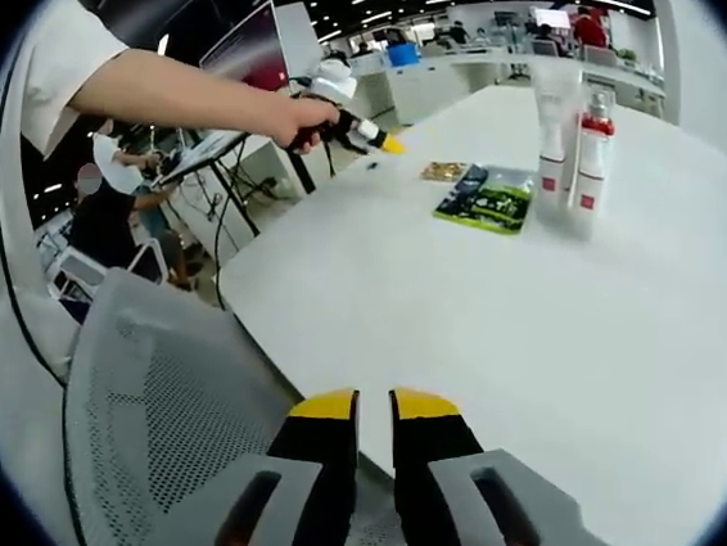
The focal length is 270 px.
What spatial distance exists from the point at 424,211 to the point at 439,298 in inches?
5.88

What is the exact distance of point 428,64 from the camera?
2037mm

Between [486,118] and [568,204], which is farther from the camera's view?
[486,118]

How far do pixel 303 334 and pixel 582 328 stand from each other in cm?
27.0

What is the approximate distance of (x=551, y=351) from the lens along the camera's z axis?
7.00 inches

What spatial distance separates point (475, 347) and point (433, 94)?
9.295 ft

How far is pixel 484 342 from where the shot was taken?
207 millimetres

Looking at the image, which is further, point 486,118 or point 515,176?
point 486,118

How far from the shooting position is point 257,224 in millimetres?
2004

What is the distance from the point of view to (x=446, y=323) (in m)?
0.232

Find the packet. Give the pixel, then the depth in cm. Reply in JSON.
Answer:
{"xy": [484, 199], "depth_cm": 32.7}

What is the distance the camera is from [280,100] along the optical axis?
279 mm

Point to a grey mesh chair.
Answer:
(166, 405)

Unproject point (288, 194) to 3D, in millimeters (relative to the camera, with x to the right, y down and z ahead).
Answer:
(-596, -617, 2031)

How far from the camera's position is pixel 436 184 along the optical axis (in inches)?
15.54

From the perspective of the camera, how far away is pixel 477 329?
217 mm

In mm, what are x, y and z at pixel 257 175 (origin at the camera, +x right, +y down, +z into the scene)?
(-879, -801, 2023)

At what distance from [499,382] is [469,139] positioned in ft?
1.586

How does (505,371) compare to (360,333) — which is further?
(360,333)
